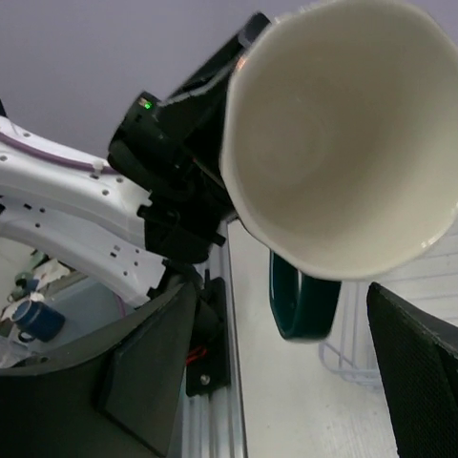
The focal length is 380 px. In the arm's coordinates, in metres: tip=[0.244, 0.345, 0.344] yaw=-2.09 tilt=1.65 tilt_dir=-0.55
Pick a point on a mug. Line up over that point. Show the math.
Mug: pixel (355, 123)
Going straight down, the gripper lands at: (282, 286)
Offset right in the picture ≈ 0.046 m
Offset up in the picture ≈ 0.050 m
Picture right, in the arm's axes = (cos(yaw), sin(yaw)) = (cos(-2.09), sin(-2.09)) = (-0.496, -0.868)
Picture up, in the arm's axes = (-sin(yaw), cos(yaw)) = (0.868, -0.496)
Move = offset right × picture right + offset up × picture up = 0.046 × (-0.496, -0.868) + 0.050 × (0.868, -0.496) = (0.021, -0.065) m
Goal = tip + move = (0.244, 0.345) + (0.021, -0.065) = (0.265, 0.280) m
Distance to move = √(0.021² + (-0.065)²) = 0.068 m
Lined up before the move (within 0.02 m)? 0.068 ≥ 0.02, so no
